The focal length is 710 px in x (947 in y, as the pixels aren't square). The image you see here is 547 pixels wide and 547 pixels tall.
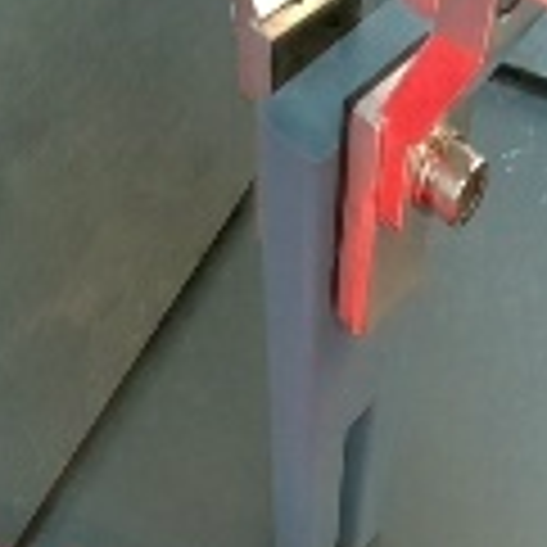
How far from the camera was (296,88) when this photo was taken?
13.9 centimetres

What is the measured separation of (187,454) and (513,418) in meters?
0.13

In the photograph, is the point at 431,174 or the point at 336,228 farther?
the point at 336,228

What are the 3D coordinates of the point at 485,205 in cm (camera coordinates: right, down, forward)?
(10.0, -2.3, 33.6)

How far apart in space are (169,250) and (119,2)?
82 mm

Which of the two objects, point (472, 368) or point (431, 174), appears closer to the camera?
point (431, 174)

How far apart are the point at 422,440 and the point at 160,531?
102 millimetres

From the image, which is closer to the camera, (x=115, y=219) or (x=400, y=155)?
(x=400, y=155)

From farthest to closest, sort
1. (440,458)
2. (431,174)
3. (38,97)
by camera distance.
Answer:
(38,97) → (440,458) → (431,174)

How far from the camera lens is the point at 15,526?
0.25 m

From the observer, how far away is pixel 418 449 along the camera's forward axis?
0.27 meters

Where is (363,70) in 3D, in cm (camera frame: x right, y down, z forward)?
(1.8, -2.9, 14.1)

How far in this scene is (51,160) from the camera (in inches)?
11.12

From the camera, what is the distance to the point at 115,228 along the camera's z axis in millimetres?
295

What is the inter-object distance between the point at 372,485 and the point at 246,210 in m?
0.14

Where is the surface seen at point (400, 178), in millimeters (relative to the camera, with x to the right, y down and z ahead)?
(22, -12, 122)

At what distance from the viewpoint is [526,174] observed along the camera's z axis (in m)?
0.35

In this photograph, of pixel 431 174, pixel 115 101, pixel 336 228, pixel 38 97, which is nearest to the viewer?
pixel 431 174

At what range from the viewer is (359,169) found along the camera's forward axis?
130 millimetres

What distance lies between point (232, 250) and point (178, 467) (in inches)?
3.60

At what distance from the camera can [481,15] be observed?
0.10 m

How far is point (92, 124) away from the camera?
0.973 feet

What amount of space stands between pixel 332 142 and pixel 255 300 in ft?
0.60
